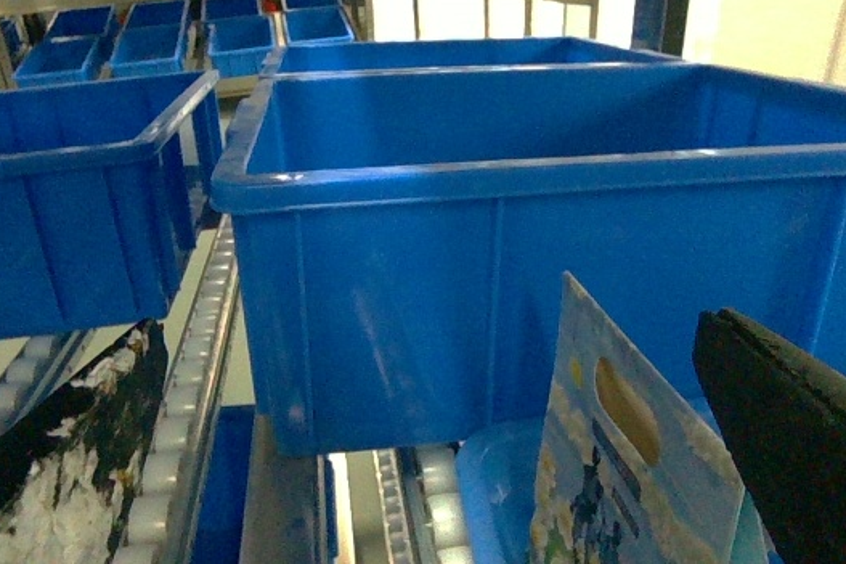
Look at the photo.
The fingertips would draw even with the bag at x=630, y=452 after a forward move of 2.6 inches.
Horizontally, the bag at x=630, y=452 is offset from the gripper to the right.
